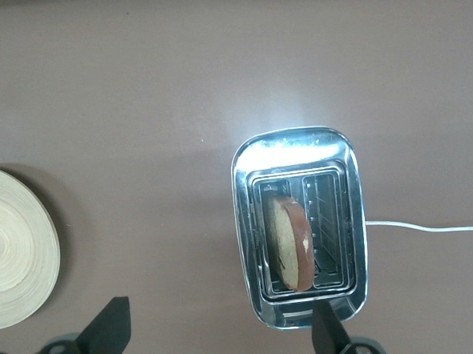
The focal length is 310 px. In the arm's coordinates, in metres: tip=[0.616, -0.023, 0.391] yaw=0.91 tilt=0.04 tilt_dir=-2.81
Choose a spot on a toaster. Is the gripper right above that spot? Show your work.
Toaster: at (326, 220)
Where the gripper would land: (240, 225)
Gap right in the picture ≈ 0.118 m
Gap up in the picture ≈ -0.005 m
Picture right, in the arm's axes = (cos(yaw), sin(yaw)) = (cos(0.91), sin(0.91)) = (0.614, 0.790)
Picture up, in the arm's axes = (-sin(yaw), cos(yaw)) = (-0.790, 0.614)
Move = gap right * picture right + gap up * picture up = 0.118 * (0.614, 0.790) + (-0.005) * (-0.790, 0.614) = (0.076, 0.090) m
New position = tip + move = (0.616, -0.023) + (0.076, 0.090) = (0.692, 0.067) m
Length of the move = sqrt(0.076^2 + 0.090^2) = 0.118 m
Lined up (within 0.02 m)? 0.118 >= 0.02, so no
